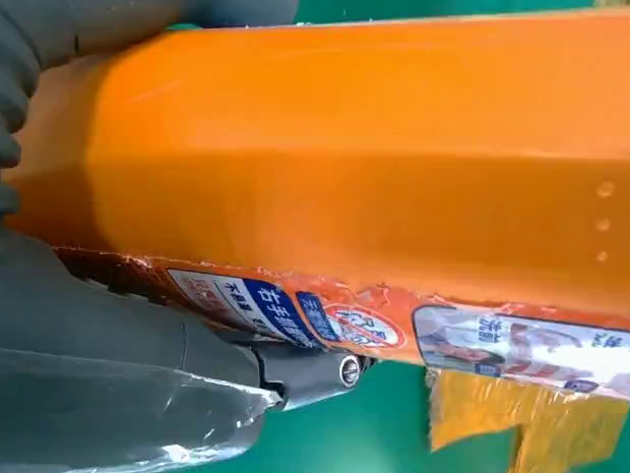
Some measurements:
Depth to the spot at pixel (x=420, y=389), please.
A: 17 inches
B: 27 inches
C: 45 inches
A
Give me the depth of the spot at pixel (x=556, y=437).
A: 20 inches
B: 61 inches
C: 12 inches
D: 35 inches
A
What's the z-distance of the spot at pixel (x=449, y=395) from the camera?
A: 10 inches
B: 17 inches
B
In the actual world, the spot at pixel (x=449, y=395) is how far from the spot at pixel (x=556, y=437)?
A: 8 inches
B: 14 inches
A
